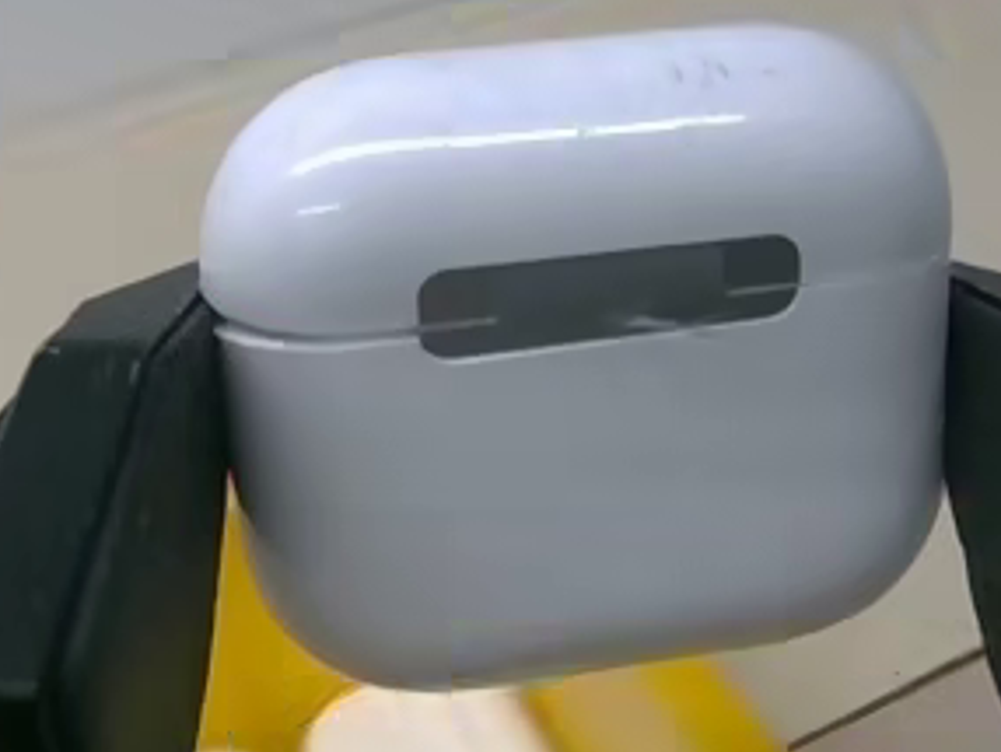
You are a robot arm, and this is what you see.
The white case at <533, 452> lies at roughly 0.090 meters from the camera.
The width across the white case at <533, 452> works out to 0.047 meters.
